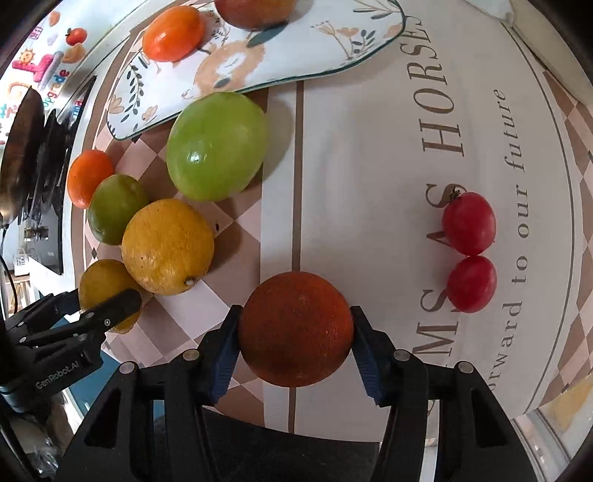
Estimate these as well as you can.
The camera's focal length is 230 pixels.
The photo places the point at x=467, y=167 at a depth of 3.9 in.
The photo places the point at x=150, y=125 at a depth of 4.9 in.
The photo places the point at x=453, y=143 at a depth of 4.0 in.
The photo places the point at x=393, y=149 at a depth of 4.4 in.
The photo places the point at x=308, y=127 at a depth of 4.9 in.
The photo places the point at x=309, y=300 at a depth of 3.4 in.
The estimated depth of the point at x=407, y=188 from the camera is 4.4 in.
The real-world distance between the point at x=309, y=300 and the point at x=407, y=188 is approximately 3.2 in.
